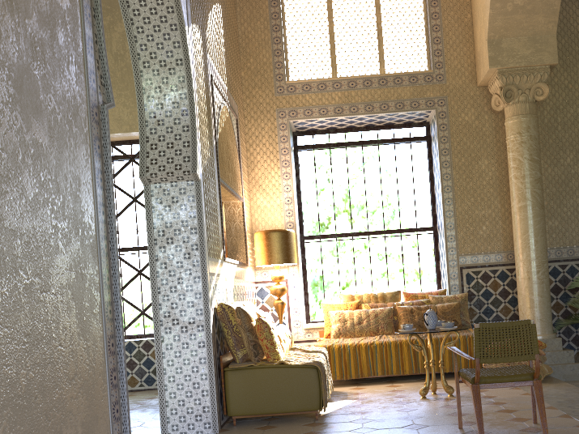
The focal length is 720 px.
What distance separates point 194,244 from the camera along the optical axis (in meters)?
8.83

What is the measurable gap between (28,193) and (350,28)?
11.3 meters

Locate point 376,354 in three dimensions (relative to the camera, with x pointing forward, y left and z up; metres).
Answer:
(12.10, -1.50, -2.35)

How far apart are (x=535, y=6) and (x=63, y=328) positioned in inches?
421

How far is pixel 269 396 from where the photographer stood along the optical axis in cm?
893

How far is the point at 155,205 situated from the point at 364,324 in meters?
5.24

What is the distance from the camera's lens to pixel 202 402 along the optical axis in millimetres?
8626

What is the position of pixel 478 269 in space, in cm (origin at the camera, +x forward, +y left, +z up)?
(1345, -359, -99)

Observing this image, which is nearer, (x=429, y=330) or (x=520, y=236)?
(x=429, y=330)

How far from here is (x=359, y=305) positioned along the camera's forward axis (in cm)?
1316

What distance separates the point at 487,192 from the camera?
13.6m

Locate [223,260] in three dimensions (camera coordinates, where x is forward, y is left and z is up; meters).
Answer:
(10.28, 0.93, -0.62)

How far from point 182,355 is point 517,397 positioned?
458 centimetres

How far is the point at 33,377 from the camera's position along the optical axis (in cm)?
385

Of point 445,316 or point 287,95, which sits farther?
point 287,95

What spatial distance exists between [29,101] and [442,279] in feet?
36.4

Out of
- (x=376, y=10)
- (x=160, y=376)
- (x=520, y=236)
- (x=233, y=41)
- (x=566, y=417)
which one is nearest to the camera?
(x=566, y=417)

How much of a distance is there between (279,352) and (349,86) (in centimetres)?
653

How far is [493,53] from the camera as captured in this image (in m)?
12.7

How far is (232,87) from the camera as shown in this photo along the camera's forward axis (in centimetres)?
1274

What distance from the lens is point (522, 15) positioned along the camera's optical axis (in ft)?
41.1

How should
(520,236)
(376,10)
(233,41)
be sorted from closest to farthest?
(520,236)
(233,41)
(376,10)

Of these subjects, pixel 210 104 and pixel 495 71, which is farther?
pixel 495 71
